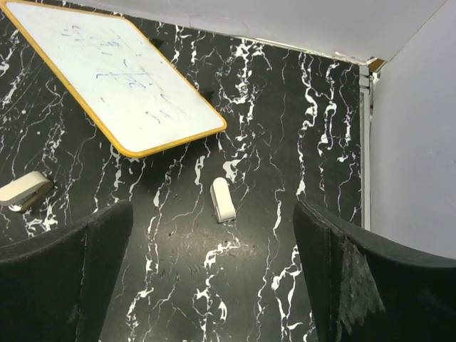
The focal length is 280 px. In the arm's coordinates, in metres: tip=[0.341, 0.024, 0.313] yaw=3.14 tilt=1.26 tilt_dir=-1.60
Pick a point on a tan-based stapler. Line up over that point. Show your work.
Tan-based stapler: pixel (19, 195)
Spot straight below the gripper: (201, 256)
Gap right in the image ≈ -0.254 m
Gap up in the image ≈ 0.077 m
Image right, in the arm's axes = (cos(yaw), sin(yaw)) = (cos(3.14), sin(3.14)) = (-1.000, 0.002)
Image up, in the arm's axes = (-sin(yaw), cos(yaw)) = (-0.002, -1.000)
Move = gap right × image right + gap up × image up = -0.254 × (-1.000, 0.002) + 0.077 × (-0.002, -1.000) = (0.254, -0.078) m
Target = tip + move = (0.341, 0.024) + (0.254, -0.078) = (0.595, -0.054) m
Distance to move = √(0.254² + (-0.078)²) = 0.266 m
Lined up to begin with (within 0.02 m)? 0.266 ≥ 0.02, so no
